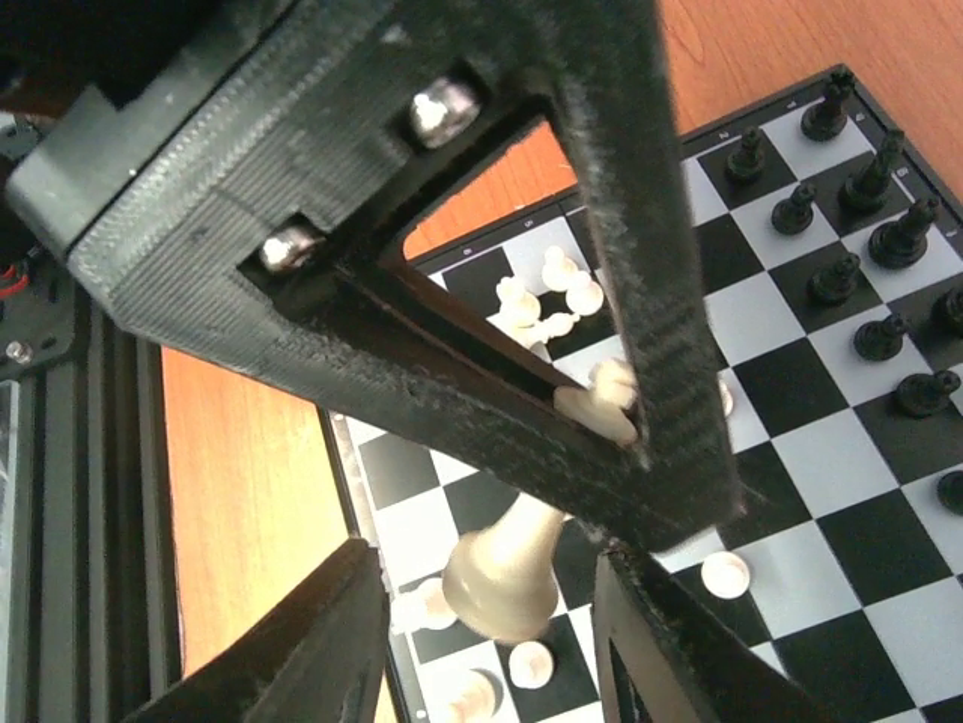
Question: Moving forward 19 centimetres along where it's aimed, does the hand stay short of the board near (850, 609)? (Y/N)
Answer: N

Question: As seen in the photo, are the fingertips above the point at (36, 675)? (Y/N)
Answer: Y

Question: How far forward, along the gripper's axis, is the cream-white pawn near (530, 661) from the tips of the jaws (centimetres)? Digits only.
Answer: 7.4

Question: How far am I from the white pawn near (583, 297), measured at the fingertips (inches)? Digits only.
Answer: 6.8

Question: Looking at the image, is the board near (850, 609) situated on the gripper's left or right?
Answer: right

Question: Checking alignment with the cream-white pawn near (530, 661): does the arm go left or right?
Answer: right

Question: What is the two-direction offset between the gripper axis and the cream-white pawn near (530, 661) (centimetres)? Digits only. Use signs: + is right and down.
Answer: (1.5, 12.0)

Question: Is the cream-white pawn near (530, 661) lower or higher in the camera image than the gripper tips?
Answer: lower

